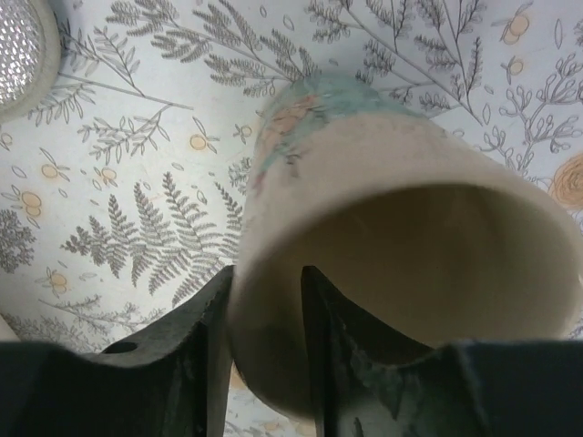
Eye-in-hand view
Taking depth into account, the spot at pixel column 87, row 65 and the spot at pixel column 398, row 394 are 21.1 centimetres apart.
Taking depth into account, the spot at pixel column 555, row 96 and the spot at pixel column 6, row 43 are 27.4 centimetres apart.
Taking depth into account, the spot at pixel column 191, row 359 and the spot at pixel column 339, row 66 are 17.7 centimetres apart.
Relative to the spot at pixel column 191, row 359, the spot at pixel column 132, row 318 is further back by 21.4 centimetres.
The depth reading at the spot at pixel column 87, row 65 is 19.3 centimetres.
